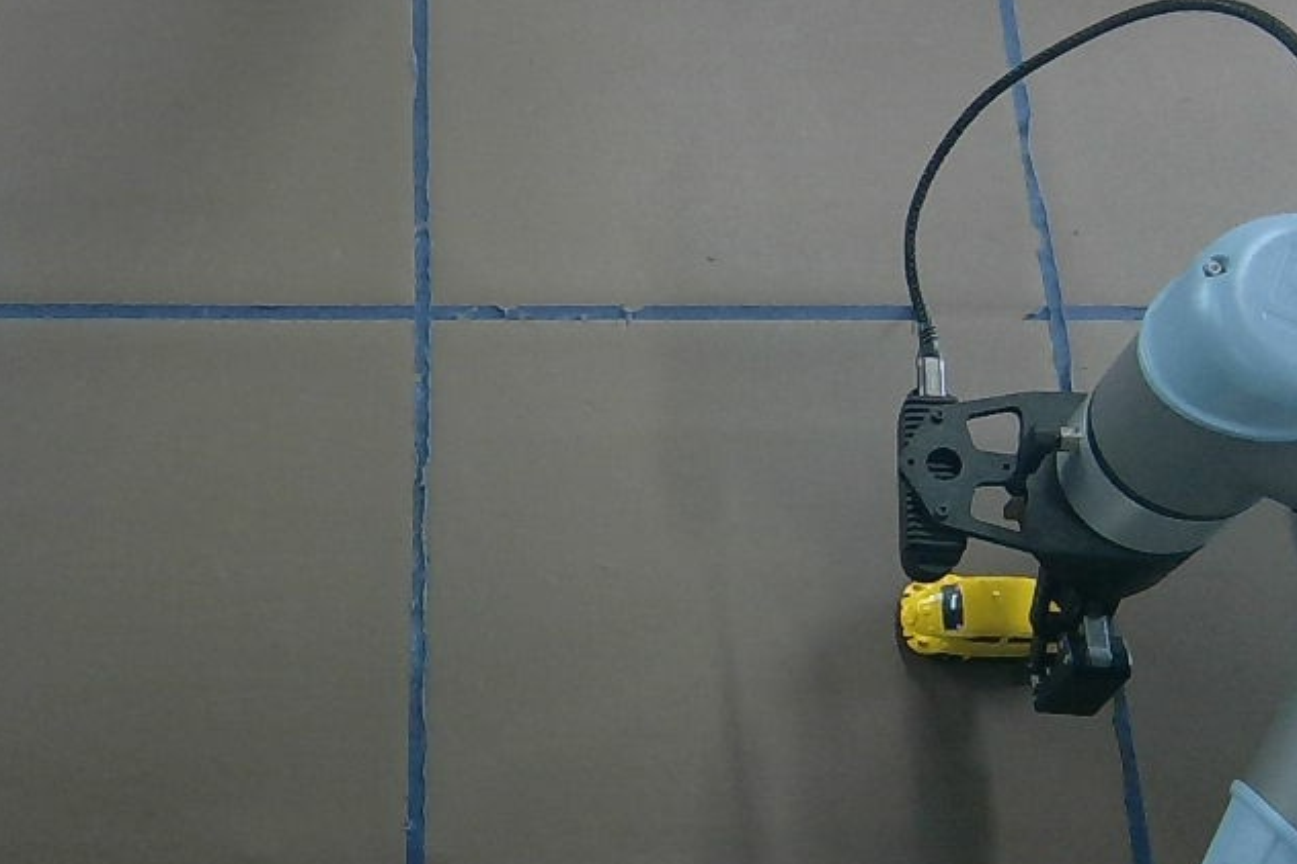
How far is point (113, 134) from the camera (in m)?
0.941
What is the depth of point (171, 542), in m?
0.846
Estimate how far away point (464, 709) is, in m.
0.812
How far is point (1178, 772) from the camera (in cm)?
79.8
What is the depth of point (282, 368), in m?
0.887
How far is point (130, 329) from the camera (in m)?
0.893
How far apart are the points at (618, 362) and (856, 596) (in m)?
0.201
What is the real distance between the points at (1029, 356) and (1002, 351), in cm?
1.6
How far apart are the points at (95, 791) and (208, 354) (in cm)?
27.3
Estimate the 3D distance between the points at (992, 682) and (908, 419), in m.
0.250
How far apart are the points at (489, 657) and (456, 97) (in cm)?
38.1
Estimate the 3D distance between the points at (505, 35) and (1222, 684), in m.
0.602
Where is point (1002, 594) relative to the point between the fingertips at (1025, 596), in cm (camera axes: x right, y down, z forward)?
-0.8, 0.0, 1.1
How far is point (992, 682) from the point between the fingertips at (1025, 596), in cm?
7.4
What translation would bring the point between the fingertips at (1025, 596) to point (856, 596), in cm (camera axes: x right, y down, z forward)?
-7.2, 0.5, 6.6
